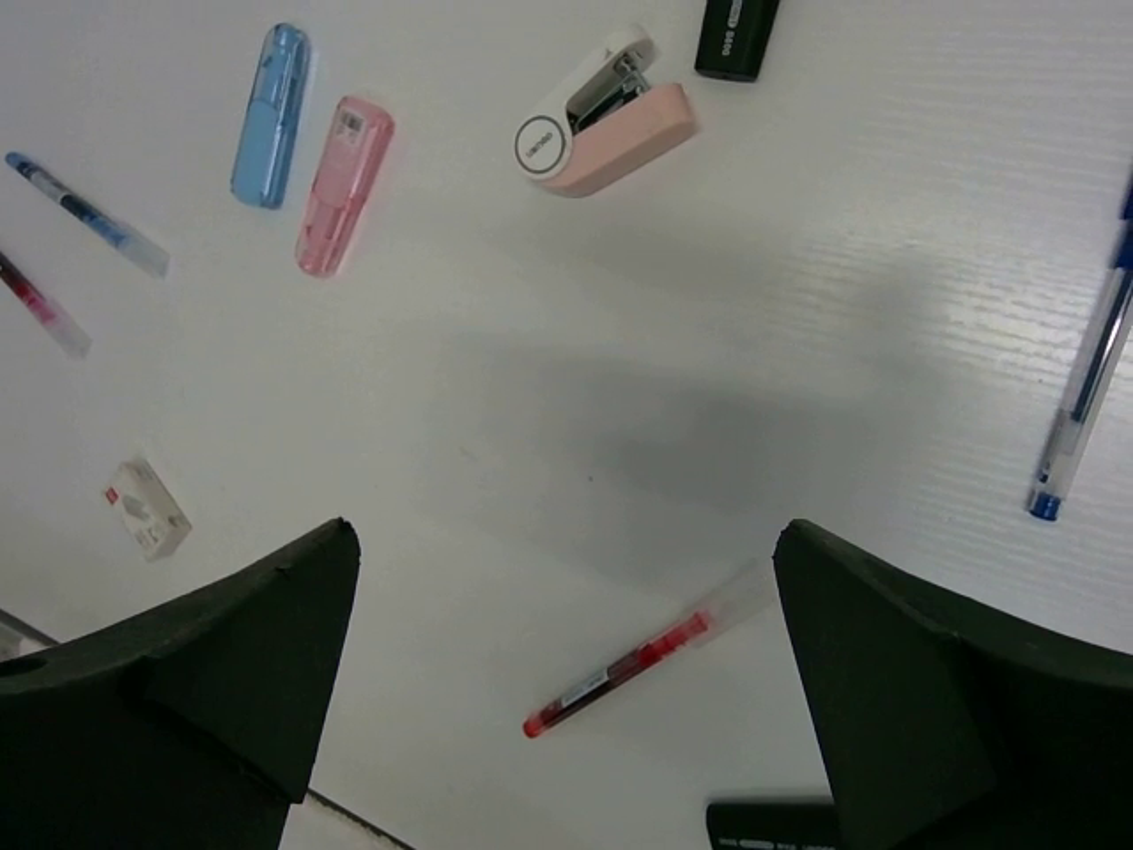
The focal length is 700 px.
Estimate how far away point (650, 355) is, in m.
0.285
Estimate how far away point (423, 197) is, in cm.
31.5
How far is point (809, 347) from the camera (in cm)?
26.0
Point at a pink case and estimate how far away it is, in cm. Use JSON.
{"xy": [360, 133], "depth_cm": 31.0}
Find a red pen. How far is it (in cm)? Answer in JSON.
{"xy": [730, 602], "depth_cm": 28.7}
